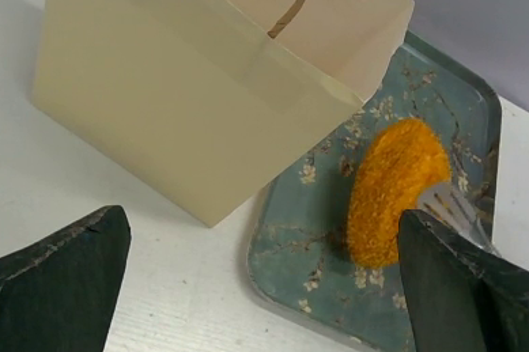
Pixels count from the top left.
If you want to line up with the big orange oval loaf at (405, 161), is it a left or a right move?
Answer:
right
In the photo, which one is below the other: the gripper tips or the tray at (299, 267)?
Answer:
the tray at (299, 267)
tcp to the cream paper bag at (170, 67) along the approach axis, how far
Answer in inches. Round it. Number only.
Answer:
8
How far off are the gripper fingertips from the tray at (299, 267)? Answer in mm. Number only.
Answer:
424
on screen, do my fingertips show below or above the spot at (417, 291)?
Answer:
above
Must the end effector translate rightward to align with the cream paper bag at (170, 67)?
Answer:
no
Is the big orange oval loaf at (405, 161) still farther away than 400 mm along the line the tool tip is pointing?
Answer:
no
